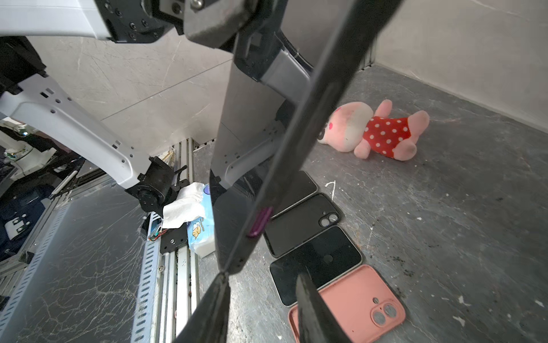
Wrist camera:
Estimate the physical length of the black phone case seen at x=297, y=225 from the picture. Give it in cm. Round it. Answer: 15 centimeters
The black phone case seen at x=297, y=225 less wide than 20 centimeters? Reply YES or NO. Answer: YES
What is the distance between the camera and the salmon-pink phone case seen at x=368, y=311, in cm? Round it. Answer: 27 centimeters
